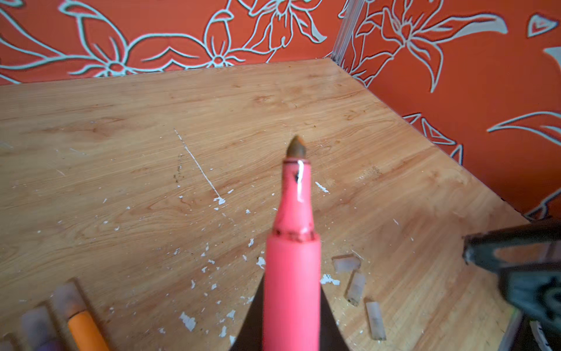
the point at (169, 29) depth value: 449 millimeters
d(the point at (64, 290), the point at (169, 29)): 483 millimeters
foreground pick, the point at (64, 290) vs the point at (188, 116): the point at (64, 290)
the point at (470, 194) range from camera: 426 millimeters
